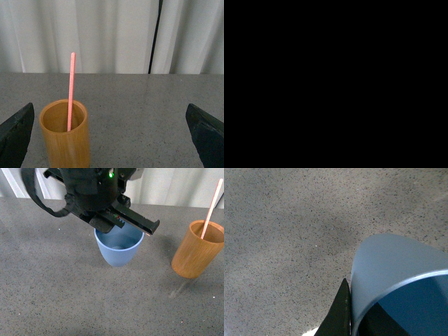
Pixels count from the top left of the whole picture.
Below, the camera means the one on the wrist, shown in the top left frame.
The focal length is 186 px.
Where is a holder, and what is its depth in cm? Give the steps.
Pixel: (65, 143)
Edges: (44, 139), (88, 136)
Size in pixels = sqrt((88 - 44)^2 + (139 - 136)^2) = 44 px
Real size: about 7.1 cm
Distance = focal length * real size / size in pixels = 186 * 7.1 / 44 = 30.0 cm
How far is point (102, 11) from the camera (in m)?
0.577
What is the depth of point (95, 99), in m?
0.537
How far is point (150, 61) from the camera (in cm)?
66.6
